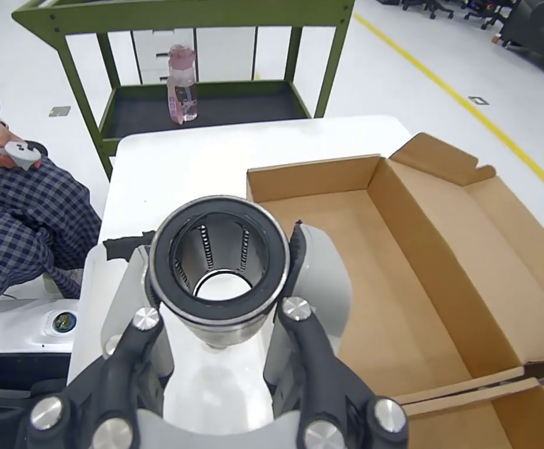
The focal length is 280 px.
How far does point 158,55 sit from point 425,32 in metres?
2.918

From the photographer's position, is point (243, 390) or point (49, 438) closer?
point (49, 438)

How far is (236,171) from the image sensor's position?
0.513m

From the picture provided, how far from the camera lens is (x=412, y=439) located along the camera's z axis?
274mm

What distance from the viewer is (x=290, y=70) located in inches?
40.58

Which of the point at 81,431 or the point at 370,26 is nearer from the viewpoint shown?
the point at 81,431

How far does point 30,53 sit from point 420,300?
10.513ft

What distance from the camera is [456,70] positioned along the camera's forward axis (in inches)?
101.97

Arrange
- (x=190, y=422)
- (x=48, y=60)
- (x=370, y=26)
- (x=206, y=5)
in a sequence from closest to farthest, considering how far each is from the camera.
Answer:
(x=190, y=422) < (x=206, y=5) < (x=48, y=60) < (x=370, y=26)

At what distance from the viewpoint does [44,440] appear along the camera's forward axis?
51 mm

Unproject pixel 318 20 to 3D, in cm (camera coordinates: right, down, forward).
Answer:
(9.8, -44.7, 65.7)

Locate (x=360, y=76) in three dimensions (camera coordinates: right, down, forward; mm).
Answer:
(657, -1119, 2312)

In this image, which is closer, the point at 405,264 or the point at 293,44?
the point at 405,264

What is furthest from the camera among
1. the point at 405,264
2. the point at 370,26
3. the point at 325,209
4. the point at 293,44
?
the point at 370,26

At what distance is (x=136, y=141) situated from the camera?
0.549 m

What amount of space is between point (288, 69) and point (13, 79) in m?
2.194

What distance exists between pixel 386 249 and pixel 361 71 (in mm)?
2386

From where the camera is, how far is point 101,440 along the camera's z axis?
48 mm

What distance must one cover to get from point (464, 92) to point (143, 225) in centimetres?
268.1

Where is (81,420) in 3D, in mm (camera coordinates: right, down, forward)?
(-47, 49, 59)

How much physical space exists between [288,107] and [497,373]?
0.911 m

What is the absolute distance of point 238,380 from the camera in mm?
295

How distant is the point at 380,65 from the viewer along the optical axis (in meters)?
2.495
